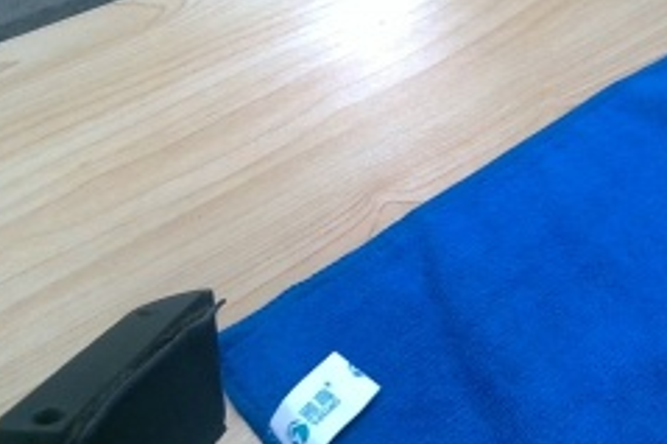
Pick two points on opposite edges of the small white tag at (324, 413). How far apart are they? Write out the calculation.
Real size ≈ 1.9 cm
Opposite edges: (296, 389), (343, 429)
Apparent size = √((343 − 296)² + (429 − 389)²) = 62 px
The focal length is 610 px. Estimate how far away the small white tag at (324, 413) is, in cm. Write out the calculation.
Distance = focal length × real size ÷ apparent size = 610 × 1.9 ÷ 62 = 18.7 cm
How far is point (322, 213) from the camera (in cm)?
23.5
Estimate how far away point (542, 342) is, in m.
0.210
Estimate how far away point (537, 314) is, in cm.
21.6
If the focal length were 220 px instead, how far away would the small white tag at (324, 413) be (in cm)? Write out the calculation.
Distance = focal length × real size ÷ apparent size = 220 × 1.9 ÷ 62 = 6.7 cm
